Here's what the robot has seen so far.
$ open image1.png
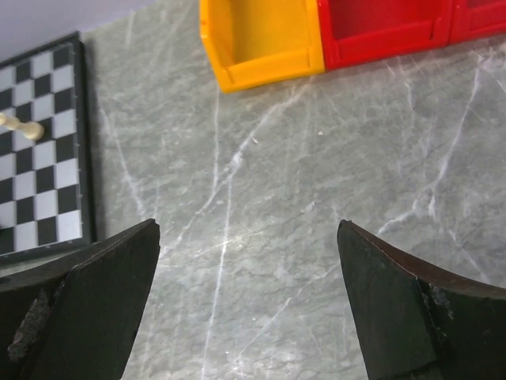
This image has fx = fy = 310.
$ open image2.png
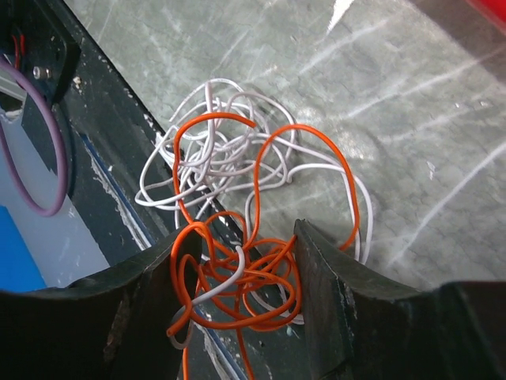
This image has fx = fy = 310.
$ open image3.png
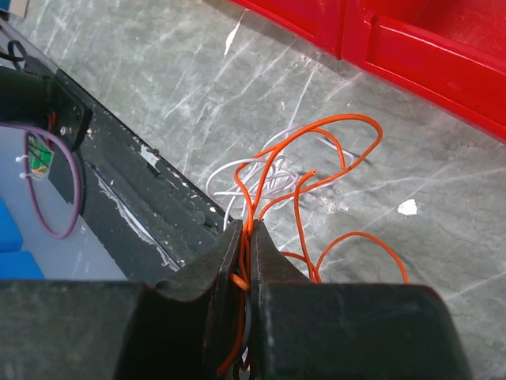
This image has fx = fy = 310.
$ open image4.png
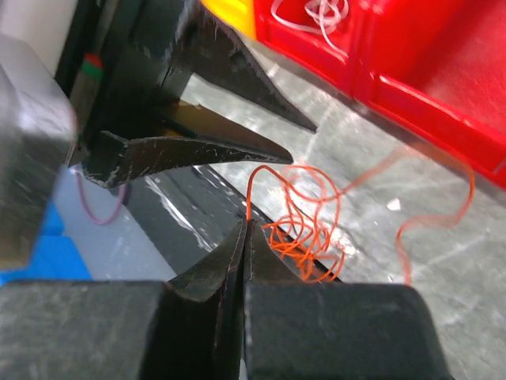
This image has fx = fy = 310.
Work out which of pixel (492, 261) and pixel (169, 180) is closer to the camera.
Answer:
pixel (492, 261)
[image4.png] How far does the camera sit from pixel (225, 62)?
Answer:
12.1 cm
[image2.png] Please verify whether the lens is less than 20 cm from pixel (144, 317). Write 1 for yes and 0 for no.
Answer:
1
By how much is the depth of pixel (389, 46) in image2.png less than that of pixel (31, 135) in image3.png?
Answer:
31.5 cm
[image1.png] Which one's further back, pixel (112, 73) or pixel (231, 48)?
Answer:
pixel (112, 73)
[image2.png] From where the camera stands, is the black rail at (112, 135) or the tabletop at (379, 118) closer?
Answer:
the tabletop
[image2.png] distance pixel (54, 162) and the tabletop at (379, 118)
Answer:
27.2 cm
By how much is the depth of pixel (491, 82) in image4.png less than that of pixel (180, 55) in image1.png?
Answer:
21.1 cm
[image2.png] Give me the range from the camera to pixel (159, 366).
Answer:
8.9 cm
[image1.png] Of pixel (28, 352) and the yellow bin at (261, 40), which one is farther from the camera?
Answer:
the yellow bin at (261, 40)
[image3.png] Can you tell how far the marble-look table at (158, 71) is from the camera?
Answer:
28.8 cm
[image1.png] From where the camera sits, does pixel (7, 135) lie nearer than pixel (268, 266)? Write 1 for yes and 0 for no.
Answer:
0
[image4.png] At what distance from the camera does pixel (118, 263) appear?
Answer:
41.1 cm
